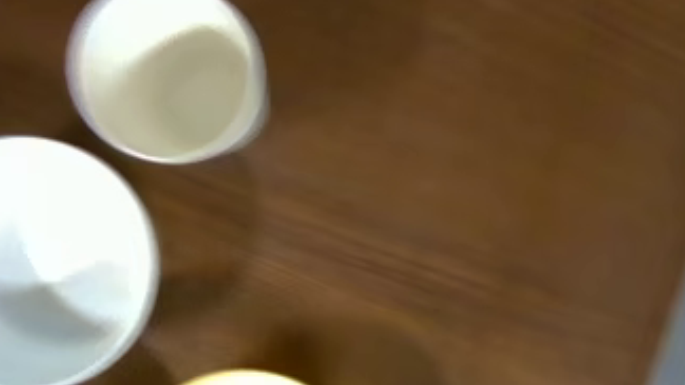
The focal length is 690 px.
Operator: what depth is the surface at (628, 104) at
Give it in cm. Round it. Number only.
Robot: 37
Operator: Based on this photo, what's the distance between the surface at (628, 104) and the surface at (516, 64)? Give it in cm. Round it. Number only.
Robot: 7
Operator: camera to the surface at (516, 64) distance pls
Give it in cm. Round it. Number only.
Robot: 38
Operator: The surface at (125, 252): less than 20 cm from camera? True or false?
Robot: False
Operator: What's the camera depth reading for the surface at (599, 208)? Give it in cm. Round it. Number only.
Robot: 37
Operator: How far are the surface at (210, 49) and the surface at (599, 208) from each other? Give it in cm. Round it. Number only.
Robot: 23
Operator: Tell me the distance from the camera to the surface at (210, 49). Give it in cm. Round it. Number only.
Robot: 37
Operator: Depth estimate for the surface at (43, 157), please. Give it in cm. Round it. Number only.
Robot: 35
